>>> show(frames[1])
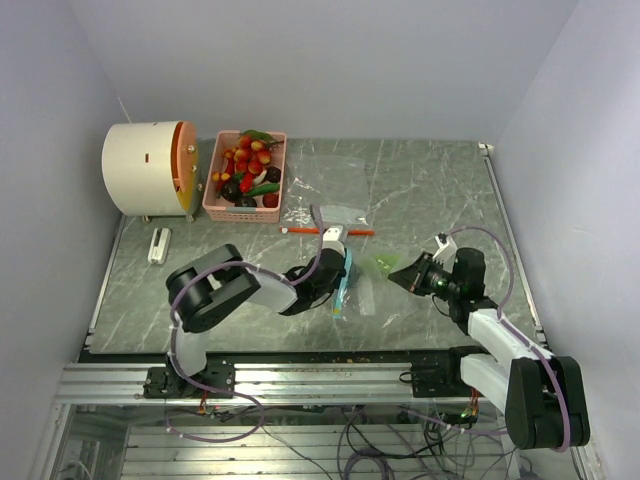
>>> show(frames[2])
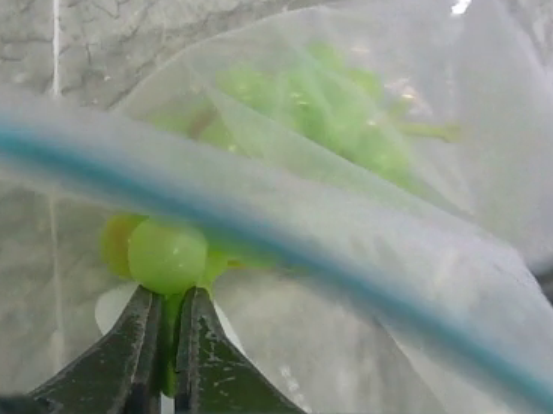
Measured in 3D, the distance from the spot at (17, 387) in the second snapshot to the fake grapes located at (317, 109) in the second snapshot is 0.15m.
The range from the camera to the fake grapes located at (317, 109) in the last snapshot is 0.24m.
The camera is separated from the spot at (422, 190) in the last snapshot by 0.28m.
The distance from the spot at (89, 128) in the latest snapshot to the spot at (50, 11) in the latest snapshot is 0.04m.
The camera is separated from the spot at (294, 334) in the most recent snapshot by 0.21m.
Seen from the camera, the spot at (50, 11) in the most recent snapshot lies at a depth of 0.17m.
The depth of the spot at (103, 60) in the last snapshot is 0.18m.
